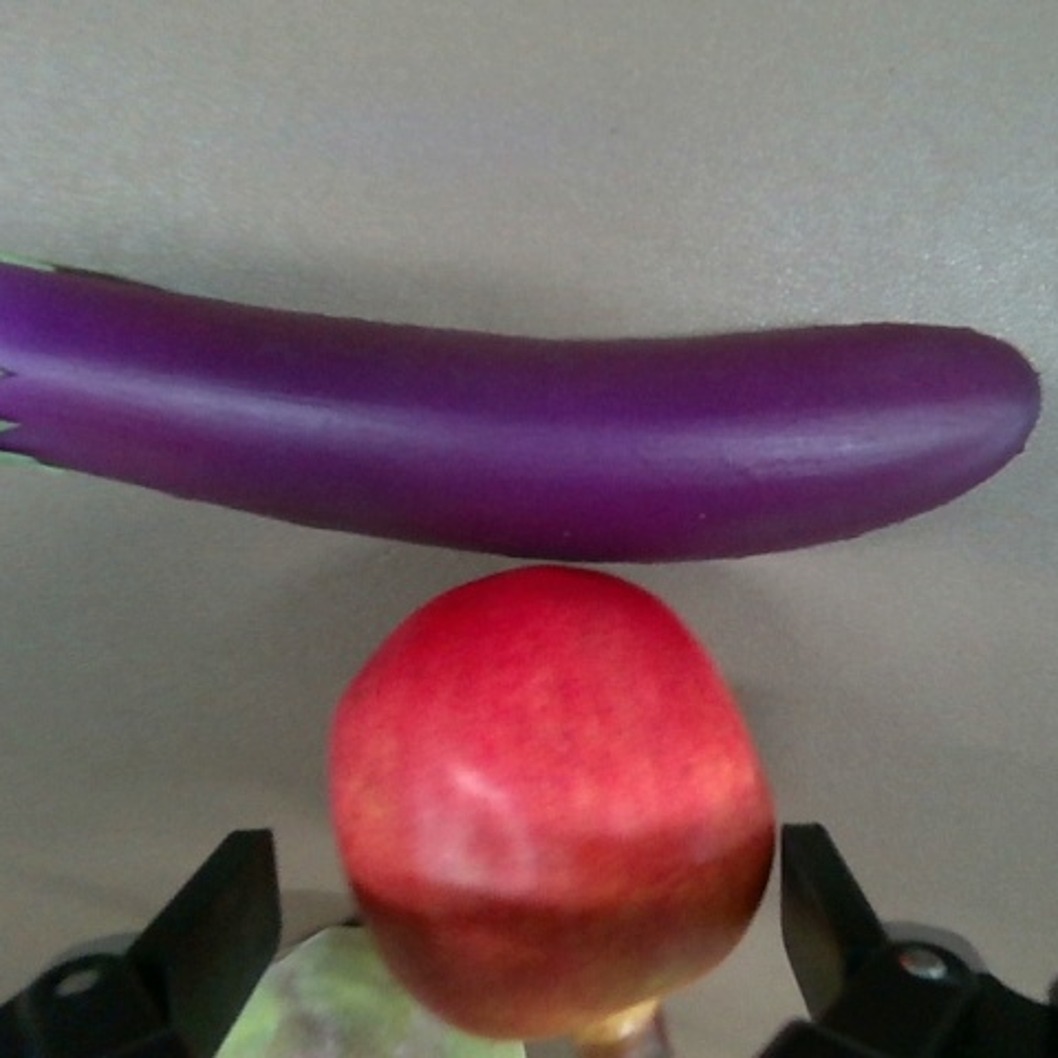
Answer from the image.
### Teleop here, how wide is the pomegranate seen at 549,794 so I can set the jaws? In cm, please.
6.8 cm.

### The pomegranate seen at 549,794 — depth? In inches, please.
4.9 in.

